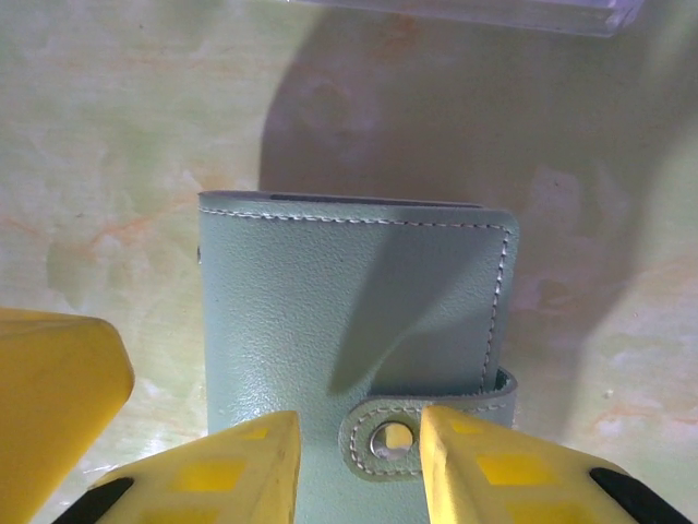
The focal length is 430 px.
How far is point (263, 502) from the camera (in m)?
0.062
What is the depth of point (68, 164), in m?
0.122
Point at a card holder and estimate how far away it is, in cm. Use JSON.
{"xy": [354, 311], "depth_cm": 9.2}
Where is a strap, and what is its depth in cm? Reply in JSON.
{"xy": [493, 406], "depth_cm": 9.7}
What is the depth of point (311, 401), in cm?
9.7
